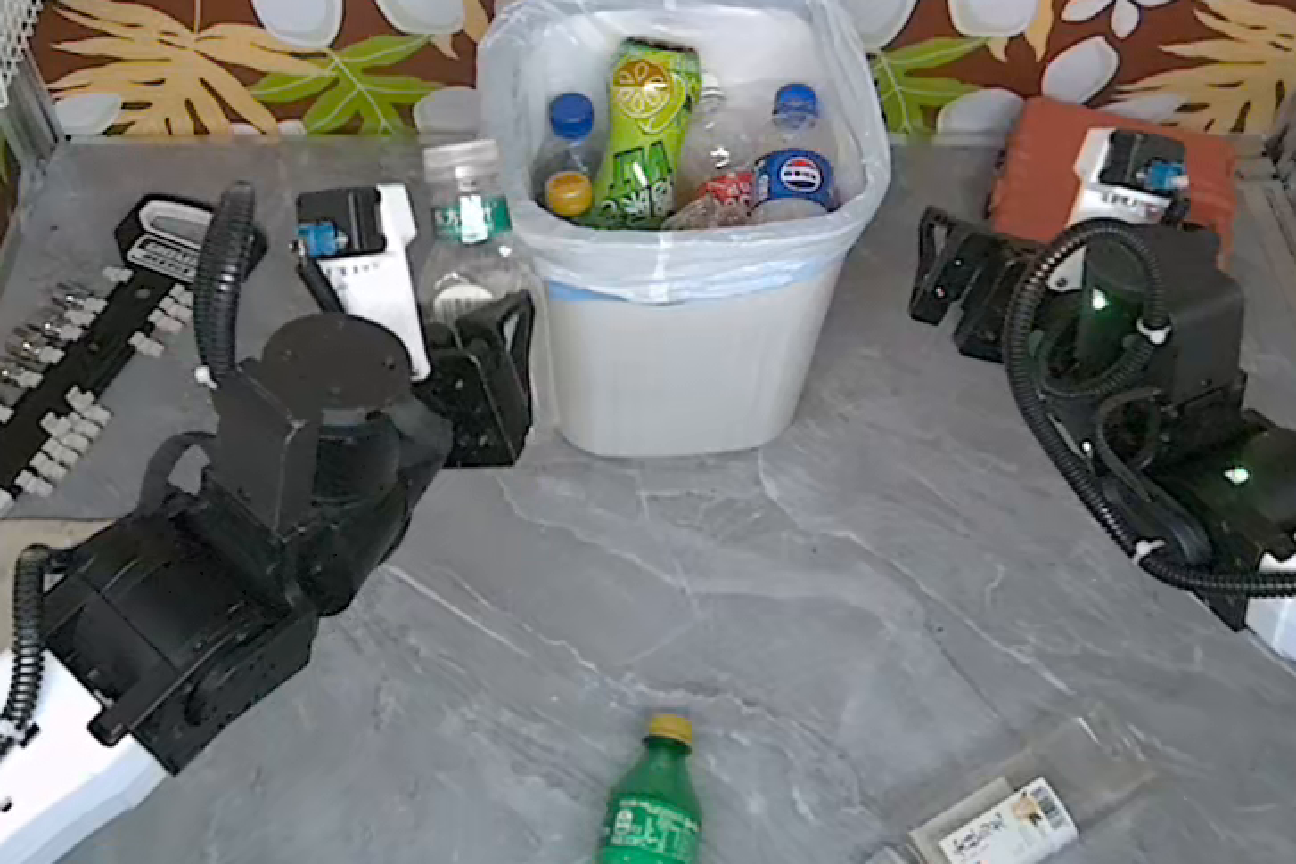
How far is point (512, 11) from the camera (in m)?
0.892
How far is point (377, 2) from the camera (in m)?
1.143
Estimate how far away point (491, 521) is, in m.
0.986
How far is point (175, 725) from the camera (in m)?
0.476
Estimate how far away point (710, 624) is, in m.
0.934
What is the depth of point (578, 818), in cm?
85.1
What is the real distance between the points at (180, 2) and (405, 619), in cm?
57.1
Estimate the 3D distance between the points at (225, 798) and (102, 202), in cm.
58.7
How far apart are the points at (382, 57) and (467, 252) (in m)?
0.563
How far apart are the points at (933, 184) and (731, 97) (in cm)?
31.2
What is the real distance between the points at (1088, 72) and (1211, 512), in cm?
72.0
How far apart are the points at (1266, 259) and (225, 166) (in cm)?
95.2
